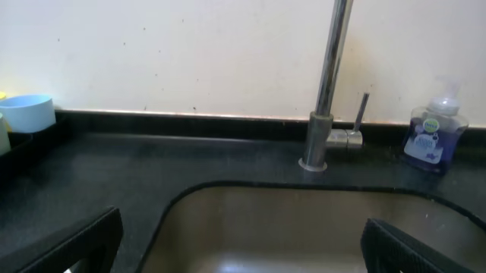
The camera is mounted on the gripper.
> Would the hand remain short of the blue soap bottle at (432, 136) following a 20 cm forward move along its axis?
Yes
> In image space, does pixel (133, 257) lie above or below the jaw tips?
Below
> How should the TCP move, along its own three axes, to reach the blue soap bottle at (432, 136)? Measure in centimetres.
right by 31.3, then down by 11.9, then forward by 29.8
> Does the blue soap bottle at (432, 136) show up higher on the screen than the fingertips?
Yes
